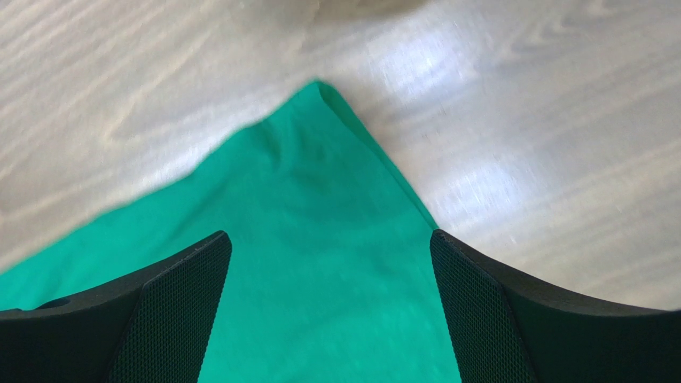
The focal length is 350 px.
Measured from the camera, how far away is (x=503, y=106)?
0.662 ft

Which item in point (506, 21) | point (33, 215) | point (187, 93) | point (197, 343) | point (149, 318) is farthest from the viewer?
point (33, 215)

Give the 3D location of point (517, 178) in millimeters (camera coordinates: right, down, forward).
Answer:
(108, -8, 211)

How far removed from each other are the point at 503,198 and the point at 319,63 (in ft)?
0.455

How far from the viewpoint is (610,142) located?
203 mm

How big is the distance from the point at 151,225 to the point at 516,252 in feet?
0.791

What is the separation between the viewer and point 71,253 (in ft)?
0.798

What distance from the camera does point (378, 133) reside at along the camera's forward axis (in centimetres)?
21.0

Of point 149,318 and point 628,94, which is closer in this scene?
point 149,318

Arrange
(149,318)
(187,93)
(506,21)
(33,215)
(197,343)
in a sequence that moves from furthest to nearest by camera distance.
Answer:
1. (33,215)
2. (187,93)
3. (506,21)
4. (197,343)
5. (149,318)

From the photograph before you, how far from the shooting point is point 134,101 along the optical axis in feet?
0.705

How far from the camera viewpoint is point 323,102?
205 mm

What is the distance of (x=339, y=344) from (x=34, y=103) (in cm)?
25.6

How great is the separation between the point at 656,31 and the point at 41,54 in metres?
0.354

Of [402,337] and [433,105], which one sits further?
[402,337]

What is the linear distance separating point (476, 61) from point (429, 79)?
0.027 m

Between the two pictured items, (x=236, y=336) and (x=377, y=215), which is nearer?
(x=377, y=215)

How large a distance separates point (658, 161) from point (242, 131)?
249mm

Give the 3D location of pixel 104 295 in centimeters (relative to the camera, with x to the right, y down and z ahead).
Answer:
(-5.6, 2.5, 8.2)

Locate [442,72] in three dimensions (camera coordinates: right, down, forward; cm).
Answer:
(5.8, -6.8, 19.9)

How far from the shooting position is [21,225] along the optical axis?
24.1cm

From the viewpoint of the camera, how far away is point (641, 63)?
0.629 feet

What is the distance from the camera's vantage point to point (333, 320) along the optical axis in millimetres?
242
